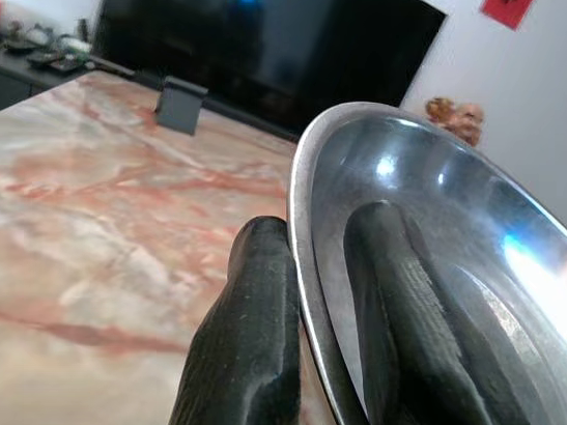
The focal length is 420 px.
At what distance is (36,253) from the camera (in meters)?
0.315

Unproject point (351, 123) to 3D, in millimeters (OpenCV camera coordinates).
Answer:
(24, -32, 150)

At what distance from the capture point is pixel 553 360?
0.181 metres

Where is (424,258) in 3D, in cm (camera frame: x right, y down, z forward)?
(2.6, 0.8, 7.5)

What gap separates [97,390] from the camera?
23.9 cm

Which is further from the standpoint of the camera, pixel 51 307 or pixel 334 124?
pixel 51 307

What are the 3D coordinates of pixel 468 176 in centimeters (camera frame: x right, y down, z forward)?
(9.0, -1.7, 20.2)

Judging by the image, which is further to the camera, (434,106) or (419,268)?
(434,106)

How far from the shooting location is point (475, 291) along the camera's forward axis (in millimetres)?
189

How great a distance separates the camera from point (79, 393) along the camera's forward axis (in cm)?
23.3

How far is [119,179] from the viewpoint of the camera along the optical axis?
0.472m

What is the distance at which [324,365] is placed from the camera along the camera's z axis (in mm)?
70

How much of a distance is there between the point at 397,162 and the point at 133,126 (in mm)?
552

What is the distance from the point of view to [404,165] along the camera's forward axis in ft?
0.614

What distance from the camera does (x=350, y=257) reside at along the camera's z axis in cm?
9.2

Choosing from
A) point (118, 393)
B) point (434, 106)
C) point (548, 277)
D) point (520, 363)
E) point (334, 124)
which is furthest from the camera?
point (434, 106)

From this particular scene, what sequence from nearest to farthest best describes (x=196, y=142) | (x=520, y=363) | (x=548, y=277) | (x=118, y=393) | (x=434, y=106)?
1. (x=520, y=363)
2. (x=548, y=277)
3. (x=118, y=393)
4. (x=196, y=142)
5. (x=434, y=106)

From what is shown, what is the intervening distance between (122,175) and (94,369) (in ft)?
0.917

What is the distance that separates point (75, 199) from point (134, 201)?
0.193 feet

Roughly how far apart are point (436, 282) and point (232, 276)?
0.035 meters

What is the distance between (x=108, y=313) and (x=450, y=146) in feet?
0.794

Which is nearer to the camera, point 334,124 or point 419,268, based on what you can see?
point 419,268
